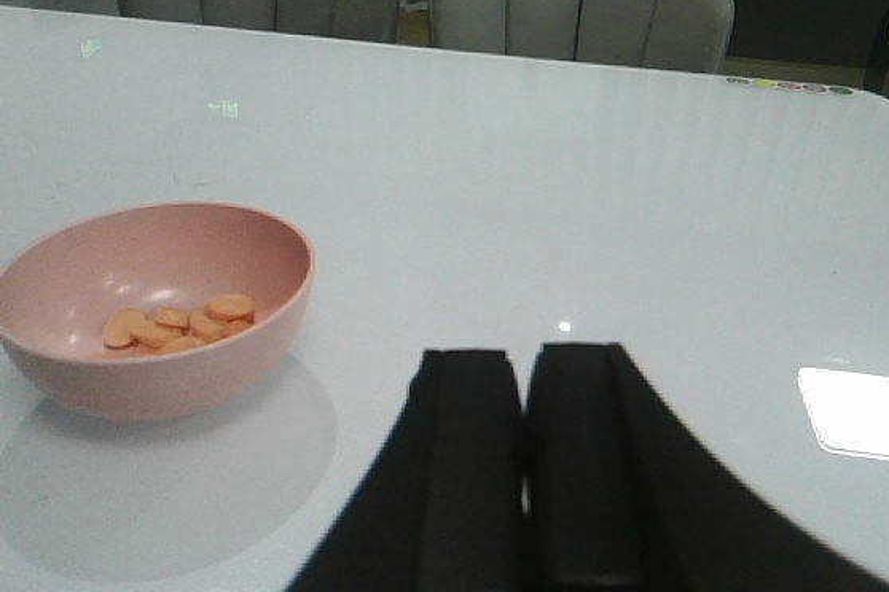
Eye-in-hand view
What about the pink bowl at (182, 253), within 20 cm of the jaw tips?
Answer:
No
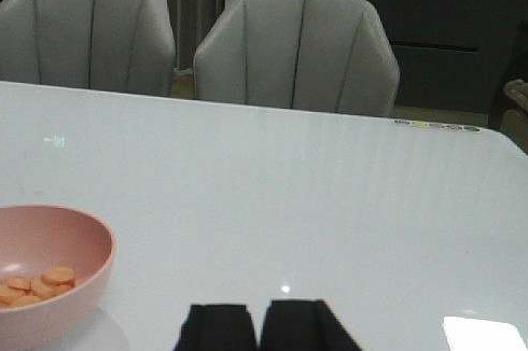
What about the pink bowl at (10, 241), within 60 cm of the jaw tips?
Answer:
Yes
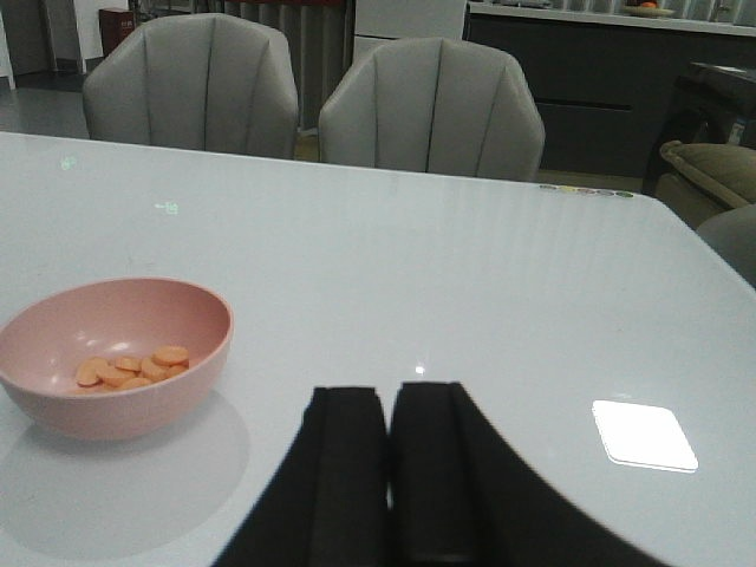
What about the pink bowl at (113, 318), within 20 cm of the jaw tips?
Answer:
No
